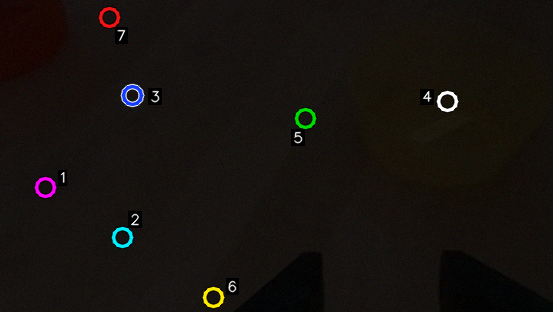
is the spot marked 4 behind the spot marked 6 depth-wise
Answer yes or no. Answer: yes
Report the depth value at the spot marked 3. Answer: 38.2cm
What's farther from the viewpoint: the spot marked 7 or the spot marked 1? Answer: the spot marked 7
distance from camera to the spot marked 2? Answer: 30.6cm
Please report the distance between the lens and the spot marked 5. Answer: 35.8cm
